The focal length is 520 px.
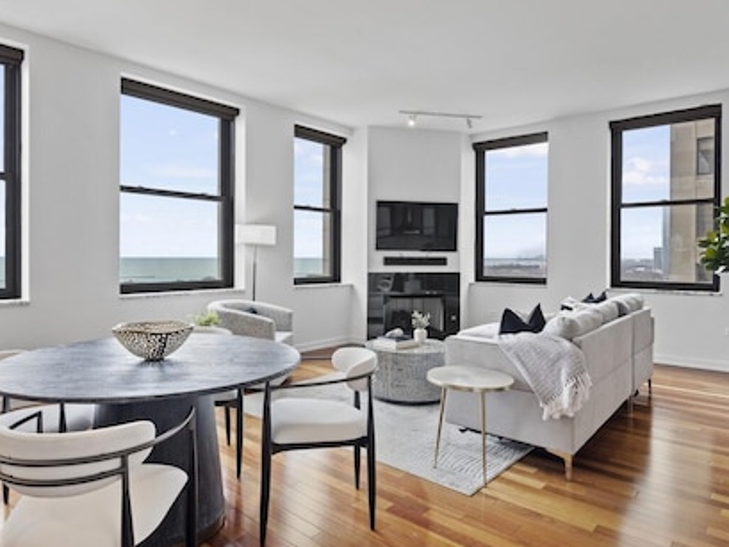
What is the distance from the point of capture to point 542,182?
22.5 ft

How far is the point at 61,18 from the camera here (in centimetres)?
368

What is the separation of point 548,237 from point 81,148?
206 inches

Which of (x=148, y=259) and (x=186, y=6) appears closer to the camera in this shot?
(x=186, y=6)

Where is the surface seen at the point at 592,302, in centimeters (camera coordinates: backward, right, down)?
(-458, 194, 24)

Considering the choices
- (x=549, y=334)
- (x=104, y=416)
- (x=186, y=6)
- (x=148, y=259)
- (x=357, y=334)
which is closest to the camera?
(x=104, y=416)

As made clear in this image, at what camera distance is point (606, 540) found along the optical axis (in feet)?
7.36

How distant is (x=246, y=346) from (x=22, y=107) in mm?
3021

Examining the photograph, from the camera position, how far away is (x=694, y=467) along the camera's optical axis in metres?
3.04

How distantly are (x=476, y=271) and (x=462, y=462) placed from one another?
4680mm

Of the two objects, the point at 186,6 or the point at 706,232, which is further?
the point at 706,232

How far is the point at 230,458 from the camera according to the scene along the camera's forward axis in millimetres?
3052

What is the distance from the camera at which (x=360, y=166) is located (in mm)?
6825

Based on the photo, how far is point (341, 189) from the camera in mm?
6975

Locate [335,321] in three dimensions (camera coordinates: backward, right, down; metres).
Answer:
(-6.74, -0.38, 0.62)

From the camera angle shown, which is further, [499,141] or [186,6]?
[499,141]

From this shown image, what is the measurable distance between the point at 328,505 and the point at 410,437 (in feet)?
3.33

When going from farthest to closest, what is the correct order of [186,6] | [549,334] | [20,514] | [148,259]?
[148,259] > [186,6] > [549,334] > [20,514]

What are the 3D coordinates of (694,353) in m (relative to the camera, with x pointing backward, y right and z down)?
(-5.61, 3.41, 0.83)

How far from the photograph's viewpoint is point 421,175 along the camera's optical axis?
6.96 meters

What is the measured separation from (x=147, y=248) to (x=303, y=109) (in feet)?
8.05

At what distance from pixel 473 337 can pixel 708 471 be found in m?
1.45

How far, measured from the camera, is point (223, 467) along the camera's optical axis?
2.92 metres
